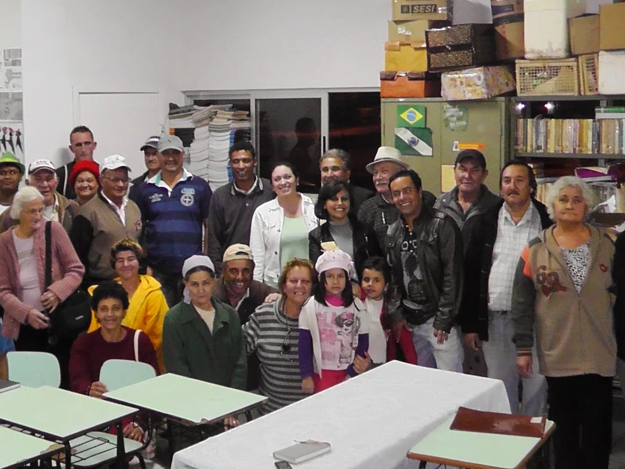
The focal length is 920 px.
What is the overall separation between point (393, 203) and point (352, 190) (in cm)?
32

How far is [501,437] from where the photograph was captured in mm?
3278

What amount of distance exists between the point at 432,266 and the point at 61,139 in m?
3.95

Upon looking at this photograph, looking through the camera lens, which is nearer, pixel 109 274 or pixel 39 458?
pixel 39 458

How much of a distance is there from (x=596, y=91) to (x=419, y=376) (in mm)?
2918

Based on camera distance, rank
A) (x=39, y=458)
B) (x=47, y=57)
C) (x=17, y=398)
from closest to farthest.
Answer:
(x=39, y=458)
(x=17, y=398)
(x=47, y=57)

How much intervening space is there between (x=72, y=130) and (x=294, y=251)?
8.98 ft

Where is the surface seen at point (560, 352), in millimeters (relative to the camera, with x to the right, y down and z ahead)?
(1196, 567, 4484)

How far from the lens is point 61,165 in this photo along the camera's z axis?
754cm

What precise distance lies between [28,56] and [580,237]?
4.73 metres

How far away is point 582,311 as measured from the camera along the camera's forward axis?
14.6ft

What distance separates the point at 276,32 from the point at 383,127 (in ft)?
5.40

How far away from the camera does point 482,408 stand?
389cm

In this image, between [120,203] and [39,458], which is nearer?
[39,458]

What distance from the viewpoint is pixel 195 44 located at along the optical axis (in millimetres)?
8493

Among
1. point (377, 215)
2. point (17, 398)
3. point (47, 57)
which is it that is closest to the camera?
point (17, 398)

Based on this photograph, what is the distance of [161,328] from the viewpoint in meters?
4.98

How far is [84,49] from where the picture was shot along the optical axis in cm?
763

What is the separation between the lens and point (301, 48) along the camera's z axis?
7.91 meters

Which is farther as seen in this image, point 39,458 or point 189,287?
point 189,287

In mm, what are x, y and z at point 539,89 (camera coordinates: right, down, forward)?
(1556, -993, 6304)

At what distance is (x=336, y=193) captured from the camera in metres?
5.12

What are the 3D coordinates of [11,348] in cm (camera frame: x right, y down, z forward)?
(-166, 63, 504)
